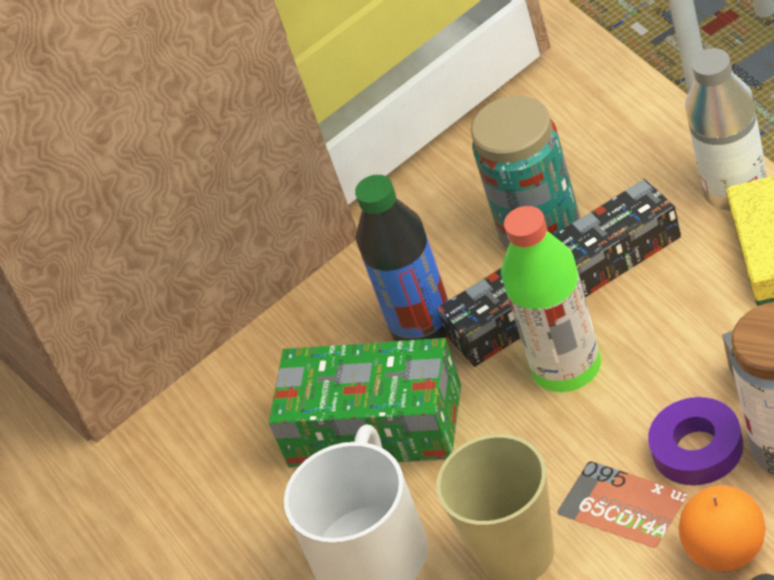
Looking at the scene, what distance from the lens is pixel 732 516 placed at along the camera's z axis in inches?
67.57

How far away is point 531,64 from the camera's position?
7.094 feet

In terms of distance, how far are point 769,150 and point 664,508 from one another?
4.643 ft

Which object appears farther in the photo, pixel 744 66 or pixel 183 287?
pixel 744 66

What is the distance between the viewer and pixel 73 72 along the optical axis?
178.0cm

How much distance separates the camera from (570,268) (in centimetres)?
182.2

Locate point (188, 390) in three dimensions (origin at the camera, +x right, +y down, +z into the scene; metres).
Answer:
(-0.165, 0.083, 2.001)

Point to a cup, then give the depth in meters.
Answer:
(495, 493), 1.801 meters

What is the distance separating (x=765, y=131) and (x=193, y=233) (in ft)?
4.591

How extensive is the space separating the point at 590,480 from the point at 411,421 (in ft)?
0.474

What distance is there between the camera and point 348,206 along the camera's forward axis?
204.3cm

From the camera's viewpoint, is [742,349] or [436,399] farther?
[436,399]

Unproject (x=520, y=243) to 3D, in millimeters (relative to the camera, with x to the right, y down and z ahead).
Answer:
(99, -35, 1794)

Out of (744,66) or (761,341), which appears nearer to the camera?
(761,341)

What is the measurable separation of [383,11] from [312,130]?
0.387 feet

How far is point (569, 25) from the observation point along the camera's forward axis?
2184 mm

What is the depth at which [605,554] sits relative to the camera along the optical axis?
1.789 metres

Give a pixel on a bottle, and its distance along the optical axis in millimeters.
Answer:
[549, 304], 1825 millimeters

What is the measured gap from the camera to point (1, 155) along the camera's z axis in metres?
1.774
